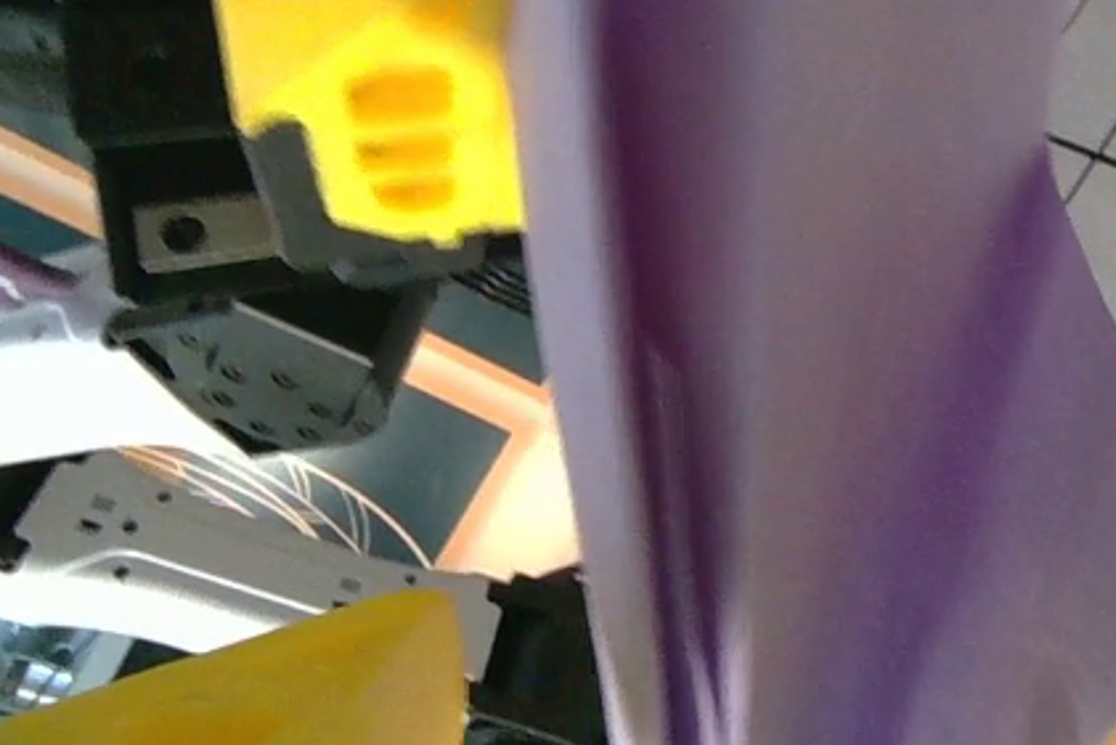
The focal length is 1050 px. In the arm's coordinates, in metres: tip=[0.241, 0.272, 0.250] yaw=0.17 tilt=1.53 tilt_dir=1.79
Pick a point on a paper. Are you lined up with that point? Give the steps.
Paper: at (905, 523)
Going straight down, the gripper lands: below the image
Gap right in the image ≈ 0.020 m
Gap up in the image ≈ -0.001 m
Image right, in the arm's axes = (cos(yaw), sin(yaw)) = (cos(0.17), sin(0.17)) = (0.986, 0.169)
Image up, in the arm's axes = (-sin(yaw), cos(yaw)) = (-0.169, 0.986)
Move = gap right · image right + gap up · image up = 0.020 · (0.986, 0.169) + (-0.001) · (-0.169, 0.986) = (0.020, 0.002) m
New position = tip + move = (0.241, 0.272) + (0.020, 0.002) = (0.261, 0.274) m
Distance to move = √(0.020² + 0.002²) = 0.02010 m
Lined up (within 0.02 m)? 0.02010 ≥ 0.02, so no
